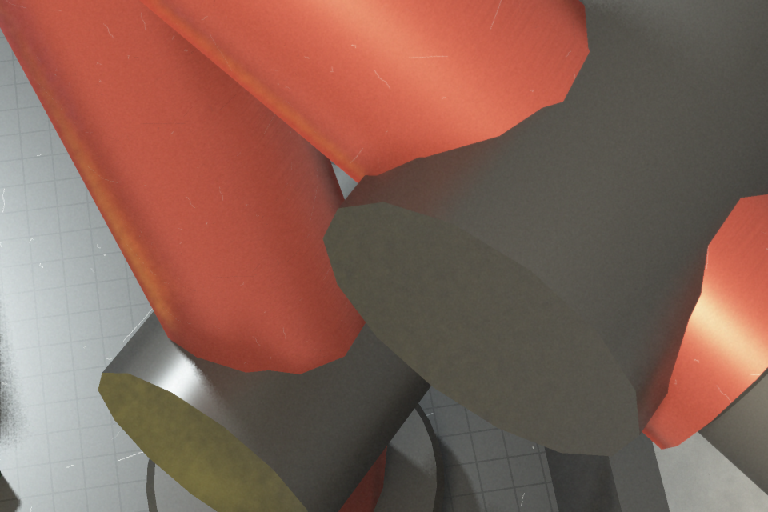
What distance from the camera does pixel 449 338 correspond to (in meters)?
0.541

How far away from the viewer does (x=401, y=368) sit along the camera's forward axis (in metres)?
0.715

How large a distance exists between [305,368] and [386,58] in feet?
0.727

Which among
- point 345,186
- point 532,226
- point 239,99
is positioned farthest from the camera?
point 345,186

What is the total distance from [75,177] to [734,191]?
54.0cm

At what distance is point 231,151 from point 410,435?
0.318 meters

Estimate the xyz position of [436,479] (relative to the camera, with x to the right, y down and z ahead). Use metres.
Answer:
(0.025, 0.107, 0.873)

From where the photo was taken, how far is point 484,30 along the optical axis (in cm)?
49.5

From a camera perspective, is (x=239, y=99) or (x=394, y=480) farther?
(x=394, y=480)

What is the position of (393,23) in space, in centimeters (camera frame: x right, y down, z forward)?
(0.2, -6.2, 48.8)

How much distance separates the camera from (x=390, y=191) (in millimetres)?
500

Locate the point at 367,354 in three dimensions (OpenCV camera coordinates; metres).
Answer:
(-0.006, 0.038, 0.703)

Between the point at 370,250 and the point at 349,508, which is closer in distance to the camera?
the point at 370,250

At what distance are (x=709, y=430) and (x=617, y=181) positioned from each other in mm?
91

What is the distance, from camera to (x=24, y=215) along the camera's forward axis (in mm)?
971

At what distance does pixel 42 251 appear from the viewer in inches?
37.87

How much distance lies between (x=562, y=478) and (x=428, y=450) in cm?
6.7

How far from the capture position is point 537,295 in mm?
486

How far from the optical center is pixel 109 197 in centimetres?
61.5

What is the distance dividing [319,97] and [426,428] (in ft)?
1.329

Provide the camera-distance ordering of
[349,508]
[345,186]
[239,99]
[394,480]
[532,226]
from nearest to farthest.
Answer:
[532,226] < [239,99] < [345,186] < [349,508] < [394,480]

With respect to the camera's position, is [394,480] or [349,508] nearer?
[349,508]

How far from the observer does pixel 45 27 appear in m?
0.545
